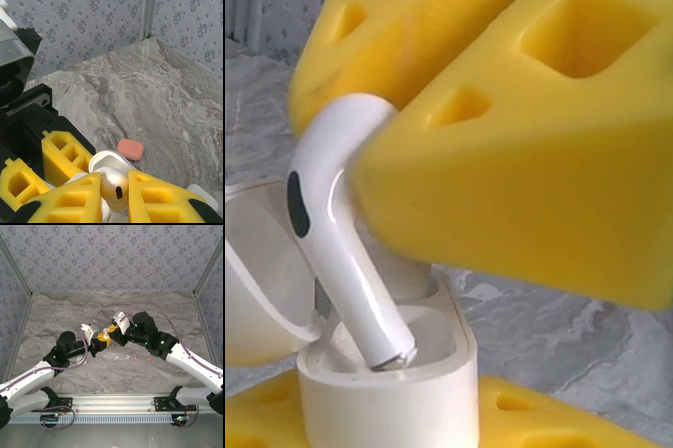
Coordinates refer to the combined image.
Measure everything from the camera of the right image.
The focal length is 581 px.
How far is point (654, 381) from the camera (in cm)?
46.2
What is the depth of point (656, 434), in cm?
41.9
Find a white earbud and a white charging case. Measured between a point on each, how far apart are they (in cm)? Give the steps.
White earbud: at (340, 233), depth ≈ 6.5 cm
White charging case: at (387, 420), depth ≈ 6.0 cm
Difference in the image plane ≈ 2.0 cm
Depth difference = 6.5 - 6.0 = 0.5 cm
Total distance = √(difference in the image plane² + depth difference²) = √(2.0² + 0.5²) = 2.1 cm
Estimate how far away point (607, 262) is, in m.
0.062
